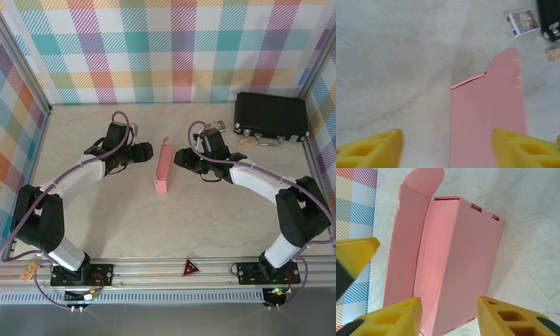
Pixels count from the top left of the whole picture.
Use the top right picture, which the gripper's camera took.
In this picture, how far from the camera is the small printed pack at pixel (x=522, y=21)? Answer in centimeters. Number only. 33.8
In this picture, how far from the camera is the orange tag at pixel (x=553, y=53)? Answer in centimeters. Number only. 36.8
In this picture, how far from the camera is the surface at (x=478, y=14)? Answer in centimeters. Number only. 31.4
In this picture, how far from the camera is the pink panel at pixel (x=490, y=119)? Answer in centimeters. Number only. 14.7
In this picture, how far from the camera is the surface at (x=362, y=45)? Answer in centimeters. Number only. 20.9
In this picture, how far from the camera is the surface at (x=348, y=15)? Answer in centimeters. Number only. 21.0
